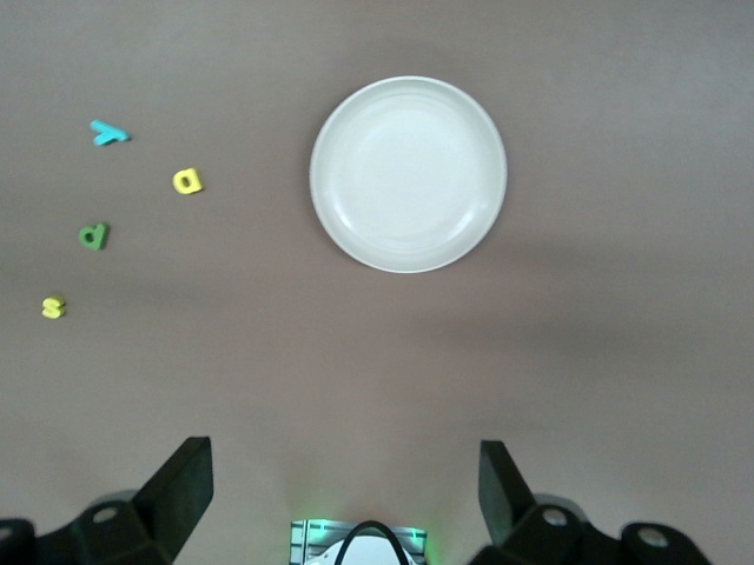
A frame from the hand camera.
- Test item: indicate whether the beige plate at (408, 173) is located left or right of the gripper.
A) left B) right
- B
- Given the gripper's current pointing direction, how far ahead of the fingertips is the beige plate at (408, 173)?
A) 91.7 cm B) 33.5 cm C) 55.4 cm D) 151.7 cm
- B
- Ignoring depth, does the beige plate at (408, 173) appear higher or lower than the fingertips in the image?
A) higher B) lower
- A
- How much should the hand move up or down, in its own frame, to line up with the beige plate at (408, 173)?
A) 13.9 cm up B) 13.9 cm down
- A
